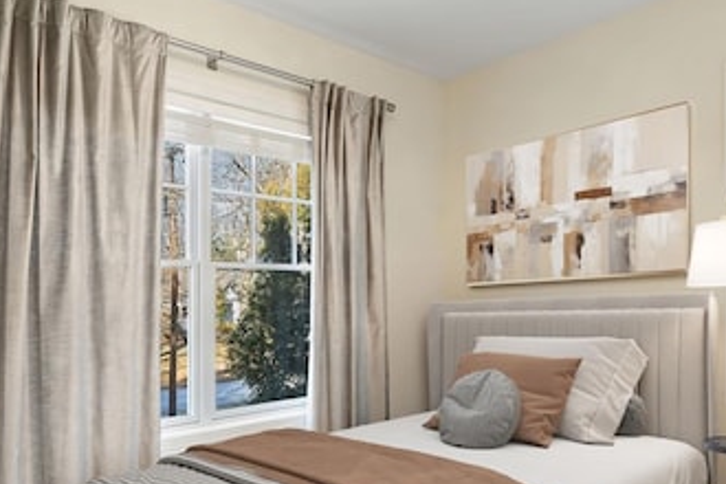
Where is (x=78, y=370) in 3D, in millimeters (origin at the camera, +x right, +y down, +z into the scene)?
(-1171, 537, 2329)

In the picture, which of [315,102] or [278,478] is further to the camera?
[315,102]

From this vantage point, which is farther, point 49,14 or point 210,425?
point 210,425

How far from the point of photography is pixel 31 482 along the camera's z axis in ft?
7.06

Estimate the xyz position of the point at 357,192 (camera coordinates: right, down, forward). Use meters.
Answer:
(-0.04, -0.27, 3.53)

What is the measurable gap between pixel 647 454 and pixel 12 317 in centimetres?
257

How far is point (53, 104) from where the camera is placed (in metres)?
2.41

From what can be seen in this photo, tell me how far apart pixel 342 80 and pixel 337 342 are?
1582 mm

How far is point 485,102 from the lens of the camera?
4.09 m

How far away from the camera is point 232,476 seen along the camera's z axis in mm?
1931

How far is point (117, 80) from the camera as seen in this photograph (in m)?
2.63

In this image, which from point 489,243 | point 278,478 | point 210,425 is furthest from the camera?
point 489,243

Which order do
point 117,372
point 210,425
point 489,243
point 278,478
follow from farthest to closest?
point 489,243, point 210,425, point 117,372, point 278,478

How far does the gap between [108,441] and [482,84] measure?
3173mm

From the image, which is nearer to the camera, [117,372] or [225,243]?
[117,372]

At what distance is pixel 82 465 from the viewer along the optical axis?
90.8 inches

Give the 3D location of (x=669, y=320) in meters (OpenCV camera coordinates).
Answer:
(1.48, 0.39, 2.84)

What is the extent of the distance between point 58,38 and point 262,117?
3.51 ft

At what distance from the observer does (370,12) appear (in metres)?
3.39

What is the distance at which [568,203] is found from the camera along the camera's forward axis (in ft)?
11.5

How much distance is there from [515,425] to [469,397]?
0.23 m

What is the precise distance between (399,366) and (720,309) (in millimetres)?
1835

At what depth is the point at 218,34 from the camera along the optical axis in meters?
3.12
